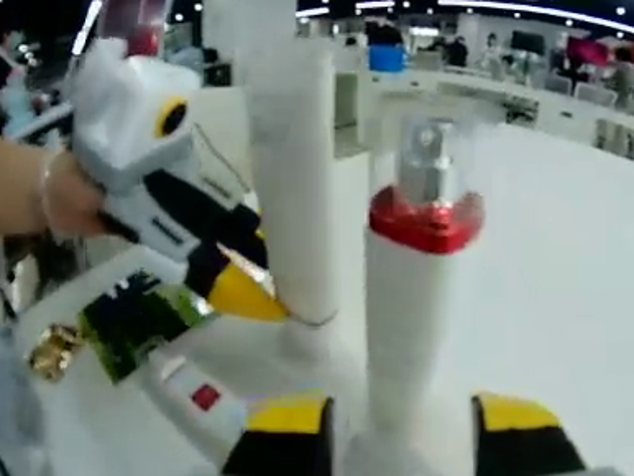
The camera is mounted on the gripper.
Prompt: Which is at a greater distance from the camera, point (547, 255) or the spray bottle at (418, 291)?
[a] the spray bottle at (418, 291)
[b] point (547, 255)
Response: [b]

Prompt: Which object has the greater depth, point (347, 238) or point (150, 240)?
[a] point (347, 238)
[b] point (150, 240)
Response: [a]

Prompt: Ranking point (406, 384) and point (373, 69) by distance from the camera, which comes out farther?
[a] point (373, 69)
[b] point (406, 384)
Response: [a]

